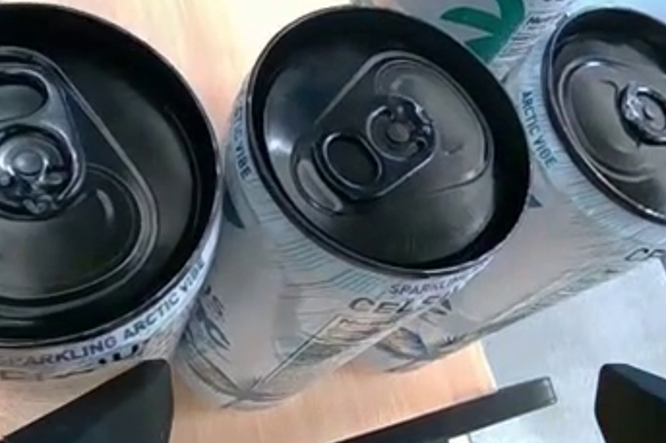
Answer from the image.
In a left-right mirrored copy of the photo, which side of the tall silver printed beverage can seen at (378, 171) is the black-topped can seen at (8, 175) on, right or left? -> right
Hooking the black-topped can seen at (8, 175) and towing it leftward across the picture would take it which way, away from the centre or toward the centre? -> away from the centre
